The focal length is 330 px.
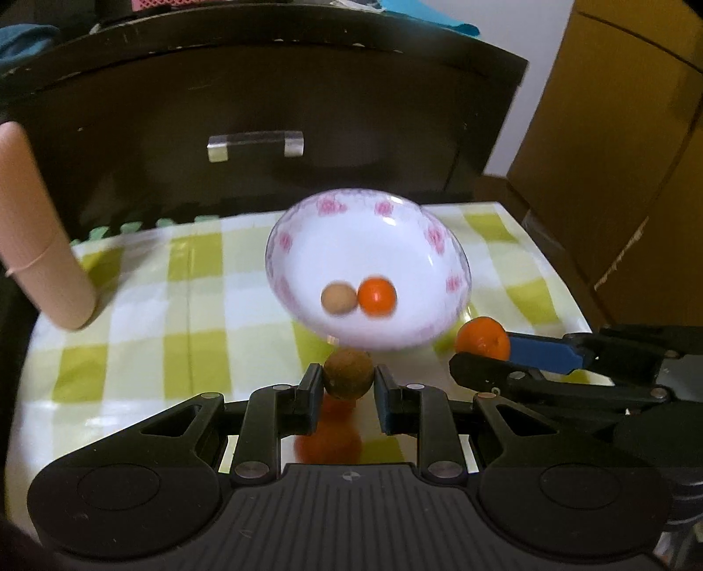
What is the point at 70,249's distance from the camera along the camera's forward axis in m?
0.19

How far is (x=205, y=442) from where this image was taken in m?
0.07

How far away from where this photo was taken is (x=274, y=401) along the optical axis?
0.315 ft

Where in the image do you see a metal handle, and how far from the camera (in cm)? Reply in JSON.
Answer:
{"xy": [294, 144], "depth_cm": 27.7}

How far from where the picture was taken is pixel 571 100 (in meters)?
0.58

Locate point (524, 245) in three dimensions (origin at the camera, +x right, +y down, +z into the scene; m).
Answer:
(0.214, -0.063, 0.358)

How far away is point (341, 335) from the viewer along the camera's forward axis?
0.25m

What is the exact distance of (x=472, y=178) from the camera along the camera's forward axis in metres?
0.38

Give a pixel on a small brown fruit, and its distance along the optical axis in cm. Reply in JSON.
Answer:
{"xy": [337, 299], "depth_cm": 25.9}

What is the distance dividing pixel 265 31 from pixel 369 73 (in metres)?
0.10

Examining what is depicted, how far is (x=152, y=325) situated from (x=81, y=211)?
0.593 ft

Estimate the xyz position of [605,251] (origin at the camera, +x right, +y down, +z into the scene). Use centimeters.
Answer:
(59.1, -10.3, 58.6)

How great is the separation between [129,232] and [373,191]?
27.2 cm

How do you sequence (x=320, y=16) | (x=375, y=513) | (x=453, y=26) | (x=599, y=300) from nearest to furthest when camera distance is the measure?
(x=375, y=513) < (x=320, y=16) < (x=453, y=26) < (x=599, y=300)

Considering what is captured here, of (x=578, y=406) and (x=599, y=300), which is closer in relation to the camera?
(x=578, y=406)

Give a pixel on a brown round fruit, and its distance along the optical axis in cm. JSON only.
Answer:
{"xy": [348, 374], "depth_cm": 14.0}

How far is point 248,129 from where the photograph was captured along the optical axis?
0.884 feet

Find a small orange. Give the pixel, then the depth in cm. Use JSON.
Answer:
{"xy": [377, 297], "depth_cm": 26.0}

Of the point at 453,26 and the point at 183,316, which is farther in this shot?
the point at 453,26

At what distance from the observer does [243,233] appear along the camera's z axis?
12.52 inches

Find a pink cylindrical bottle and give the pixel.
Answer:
(40, 229)

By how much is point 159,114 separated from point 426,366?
0.33 m
